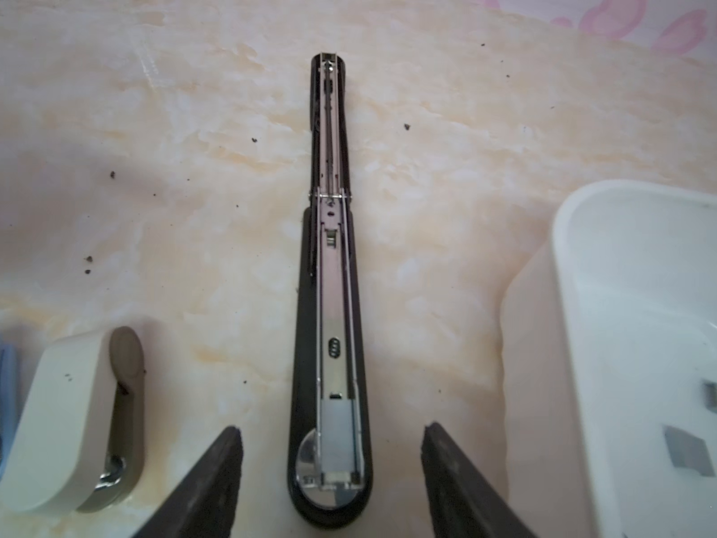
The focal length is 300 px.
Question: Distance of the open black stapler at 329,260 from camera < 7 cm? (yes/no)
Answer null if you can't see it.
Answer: No

